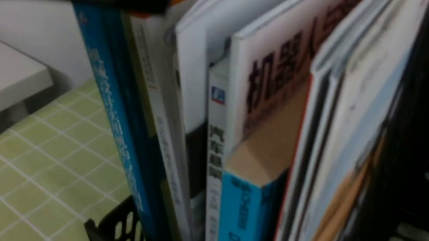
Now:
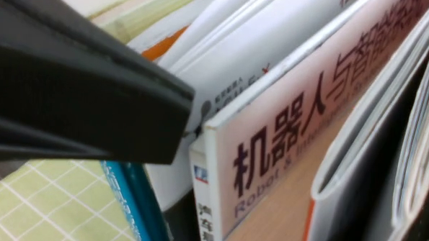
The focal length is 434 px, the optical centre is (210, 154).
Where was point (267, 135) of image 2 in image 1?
[273, 61]
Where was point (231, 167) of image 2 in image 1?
[247, 80]
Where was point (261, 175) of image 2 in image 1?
[265, 99]
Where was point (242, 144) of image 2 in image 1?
[256, 61]
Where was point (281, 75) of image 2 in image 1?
[290, 8]
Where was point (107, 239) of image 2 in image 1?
[92, 200]
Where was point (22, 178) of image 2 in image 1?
[6, 143]
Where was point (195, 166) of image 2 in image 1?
[213, 87]
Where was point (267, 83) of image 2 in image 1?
[279, 11]
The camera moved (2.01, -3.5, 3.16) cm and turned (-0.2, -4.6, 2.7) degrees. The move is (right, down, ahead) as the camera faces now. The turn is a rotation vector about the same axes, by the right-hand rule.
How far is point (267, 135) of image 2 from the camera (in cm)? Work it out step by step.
In image 1: (273, 61)
Lens distortion: small
Without the rotation = (273, 61) rotated by (0.2, 4.6, -2.7) degrees = (305, 54)
Disparity in y = 54 - 135 = -81 px
Pixels from centre = 54 - 154 = -100 px
Depth = (focal length * move down - pixels from centre * move ahead) / disparity = (434 * (-3.5) - (-100) * 3.16) / (-81) = (-1519 - (-316)) / (-81) = -1203 / (-81) = 14.9 cm
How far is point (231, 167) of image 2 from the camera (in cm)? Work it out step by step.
In image 1: (247, 80)
Lens distortion: small
Without the rotation = (247, 80) rotated by (0.2, 4.6, -2.7) degrees = (279, 75)
Disparity in y = 75 - 167 = -92 px
Pixels from centre = 75 - 154 = -79 px
Depth = (focal length * move down - pixels from centre * move ahead) / disparity = (434 * (-3.5) - (-79) * 3.16) / (-92) = (-1519 - (-249.64)) / (-92) = -1269.36 / (-92) = 13.8 cm
